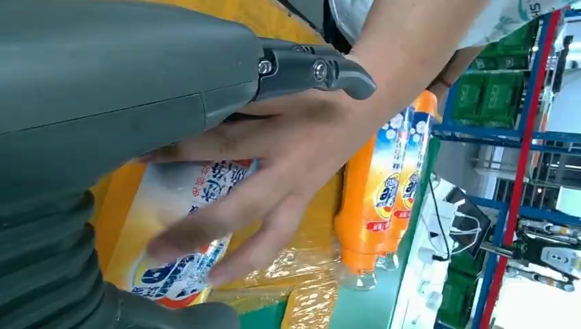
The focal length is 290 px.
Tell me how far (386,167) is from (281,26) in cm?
21.6

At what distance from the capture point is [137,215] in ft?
0.65

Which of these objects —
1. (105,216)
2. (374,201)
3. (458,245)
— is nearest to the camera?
(105,216)

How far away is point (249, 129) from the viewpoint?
18.8 centimetres

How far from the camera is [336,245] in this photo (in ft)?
1.45

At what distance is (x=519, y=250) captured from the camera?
309.1 centimetres

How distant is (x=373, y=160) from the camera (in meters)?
0.37

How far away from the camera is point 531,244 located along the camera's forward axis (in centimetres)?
303.8

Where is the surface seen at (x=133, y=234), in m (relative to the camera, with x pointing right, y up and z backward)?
(-0.110, -0.046, -0.197)

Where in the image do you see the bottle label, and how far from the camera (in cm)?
(387, 192), 39.1 cm

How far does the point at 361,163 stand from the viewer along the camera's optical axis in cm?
37.7

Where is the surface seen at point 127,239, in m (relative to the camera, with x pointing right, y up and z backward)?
(-0.113, -0.049, -0.195)

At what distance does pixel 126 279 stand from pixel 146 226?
0.04 meters

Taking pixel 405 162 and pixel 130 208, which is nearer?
pixel 130 208

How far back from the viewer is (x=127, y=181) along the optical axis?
7.44 inches

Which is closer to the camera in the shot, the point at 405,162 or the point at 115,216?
the point at 115,216

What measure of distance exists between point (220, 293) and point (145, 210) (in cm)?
13.2

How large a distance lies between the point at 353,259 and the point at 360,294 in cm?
18.1
